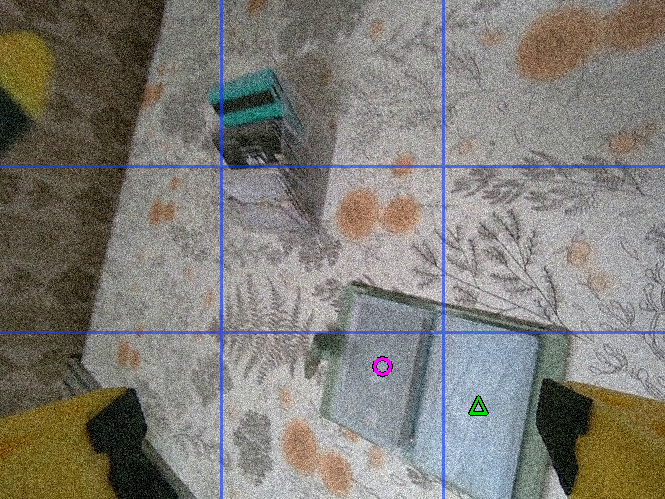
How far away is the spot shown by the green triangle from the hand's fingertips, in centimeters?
17.3 cm
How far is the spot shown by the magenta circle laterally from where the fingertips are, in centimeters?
3.3 cm right
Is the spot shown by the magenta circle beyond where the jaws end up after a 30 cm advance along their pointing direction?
no
